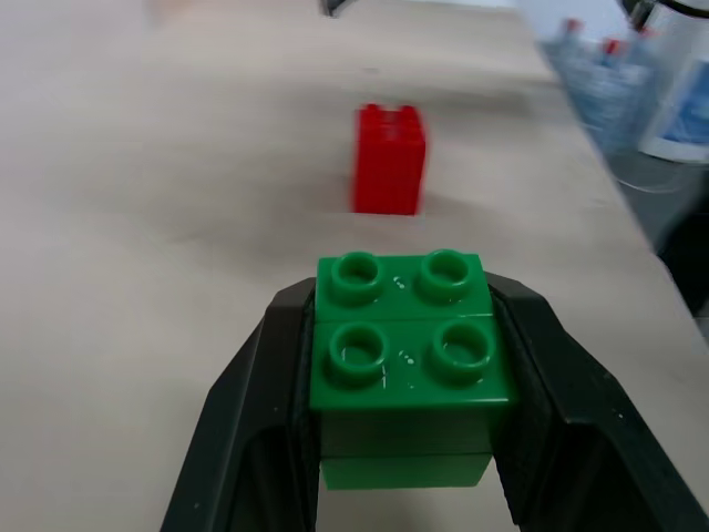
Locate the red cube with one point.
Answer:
(389, 157)

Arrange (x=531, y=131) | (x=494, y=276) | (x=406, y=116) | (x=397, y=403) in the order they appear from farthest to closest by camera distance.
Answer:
1. (x=531, y=131)
2. (x=406, y=116)
3. (x=494, y=276)
4. (x=397, y=403)

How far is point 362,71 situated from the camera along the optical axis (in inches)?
13.47

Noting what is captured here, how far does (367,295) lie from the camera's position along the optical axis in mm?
77

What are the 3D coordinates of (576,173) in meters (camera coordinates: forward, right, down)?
(0.247, 0.127, -0.054)

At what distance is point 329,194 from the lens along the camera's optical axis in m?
0.217

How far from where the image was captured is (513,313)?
2.89 inches

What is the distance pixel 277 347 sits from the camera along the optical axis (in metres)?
0.069

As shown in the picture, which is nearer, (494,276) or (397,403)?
(397,403)

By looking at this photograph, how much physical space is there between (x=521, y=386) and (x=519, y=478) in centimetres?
1.5

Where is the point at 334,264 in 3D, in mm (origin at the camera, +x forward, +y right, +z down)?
(82, -4, -1)

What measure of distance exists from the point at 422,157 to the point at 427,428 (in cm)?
14.2

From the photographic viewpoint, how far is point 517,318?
72 millimetres

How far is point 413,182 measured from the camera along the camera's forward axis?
0.196 metres

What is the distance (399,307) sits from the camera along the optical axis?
77 millimetres

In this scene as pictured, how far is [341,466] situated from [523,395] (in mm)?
35

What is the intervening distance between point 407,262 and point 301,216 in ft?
0.406

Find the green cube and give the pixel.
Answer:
(409, 356)

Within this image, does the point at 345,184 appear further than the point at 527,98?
No
